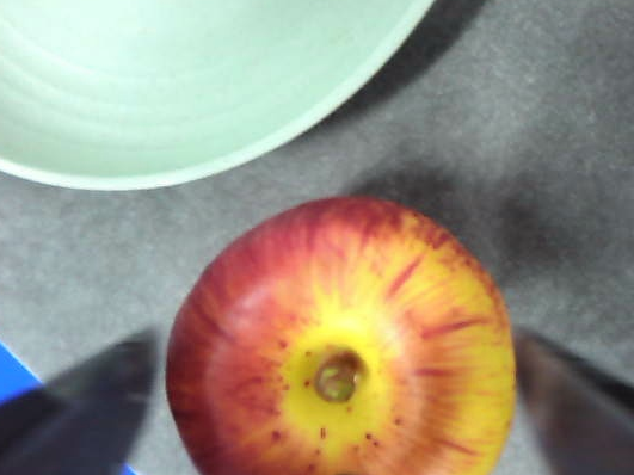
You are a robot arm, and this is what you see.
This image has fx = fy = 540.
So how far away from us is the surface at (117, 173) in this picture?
~14.6 centimeters
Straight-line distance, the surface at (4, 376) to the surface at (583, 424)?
~18.3 centimeters
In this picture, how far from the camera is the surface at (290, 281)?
~9.6 centimeters
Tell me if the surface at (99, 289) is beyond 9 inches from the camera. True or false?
False
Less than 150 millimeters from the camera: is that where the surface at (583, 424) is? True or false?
True
